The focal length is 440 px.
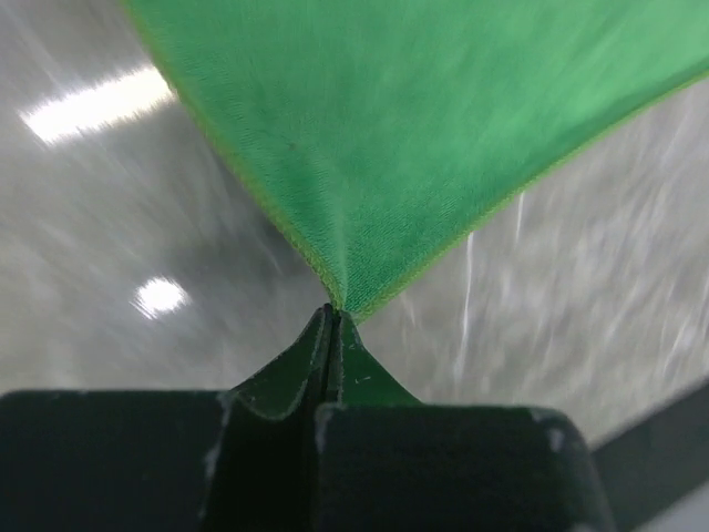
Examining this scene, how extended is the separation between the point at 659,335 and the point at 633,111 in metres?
0.16

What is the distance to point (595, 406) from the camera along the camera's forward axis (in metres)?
0.30

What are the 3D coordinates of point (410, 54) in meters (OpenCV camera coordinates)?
(0.025, -0.093, 0.187)

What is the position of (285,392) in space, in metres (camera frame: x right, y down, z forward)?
(-0.012, 0.023, 0.079)

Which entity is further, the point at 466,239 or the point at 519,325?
the point at 519,325

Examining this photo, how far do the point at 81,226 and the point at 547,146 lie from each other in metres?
0.22

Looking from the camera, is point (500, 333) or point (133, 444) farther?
point (500, 333)

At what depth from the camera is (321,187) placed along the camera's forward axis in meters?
0.19

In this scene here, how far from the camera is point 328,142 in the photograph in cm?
18.9

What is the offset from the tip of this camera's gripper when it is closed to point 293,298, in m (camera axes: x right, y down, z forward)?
(-0.023, -0.003, 0.057)

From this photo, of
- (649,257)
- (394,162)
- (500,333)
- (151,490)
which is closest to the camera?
(151,490)

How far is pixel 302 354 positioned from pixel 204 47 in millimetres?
129

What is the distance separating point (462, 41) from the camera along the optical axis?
19.2 centimetres

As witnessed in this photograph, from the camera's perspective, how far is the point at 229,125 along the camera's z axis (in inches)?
6.87

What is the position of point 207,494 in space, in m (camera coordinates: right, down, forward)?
(-0.011, 0.017, 0.033)

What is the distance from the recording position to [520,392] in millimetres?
276

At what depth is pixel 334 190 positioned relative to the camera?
0.19m

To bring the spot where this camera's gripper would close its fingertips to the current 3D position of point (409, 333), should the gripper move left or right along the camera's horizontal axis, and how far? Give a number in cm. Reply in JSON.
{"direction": "right", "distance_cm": 3.6}

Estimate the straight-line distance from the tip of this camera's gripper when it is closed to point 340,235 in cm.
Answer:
5.5

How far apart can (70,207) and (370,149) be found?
125 mm

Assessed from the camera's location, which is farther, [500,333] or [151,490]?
[500,333]

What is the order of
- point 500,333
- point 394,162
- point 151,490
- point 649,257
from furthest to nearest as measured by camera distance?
point 649,257 > point 500,333 > point 394,162 > point 151,490

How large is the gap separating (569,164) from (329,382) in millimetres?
207

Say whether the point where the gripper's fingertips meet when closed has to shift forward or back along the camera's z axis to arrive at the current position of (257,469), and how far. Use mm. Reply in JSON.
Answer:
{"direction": "back", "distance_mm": 102}

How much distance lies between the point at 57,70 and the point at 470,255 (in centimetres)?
19.6

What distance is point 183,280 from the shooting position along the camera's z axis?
0.19 meters

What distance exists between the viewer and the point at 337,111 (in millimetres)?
186
